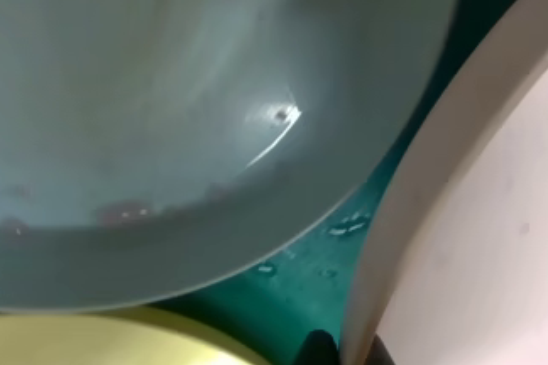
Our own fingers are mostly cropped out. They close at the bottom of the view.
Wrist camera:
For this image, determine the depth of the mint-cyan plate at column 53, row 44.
0.132 m
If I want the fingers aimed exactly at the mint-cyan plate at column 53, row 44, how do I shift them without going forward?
Left 0.069 m, up 0.040 m
